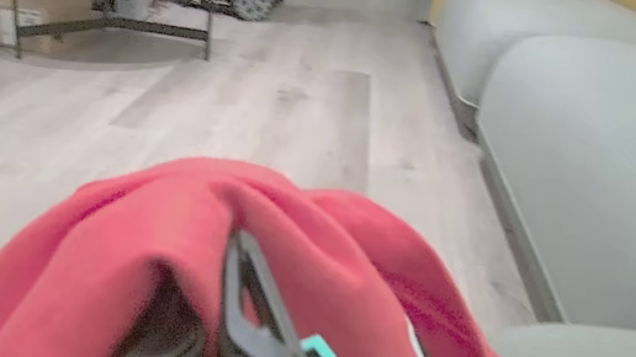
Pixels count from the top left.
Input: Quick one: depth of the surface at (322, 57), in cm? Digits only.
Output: 264.6
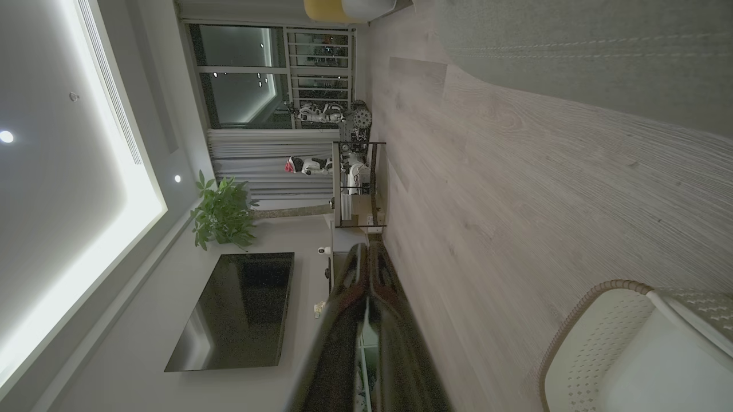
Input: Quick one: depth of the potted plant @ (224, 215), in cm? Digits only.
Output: 348.6
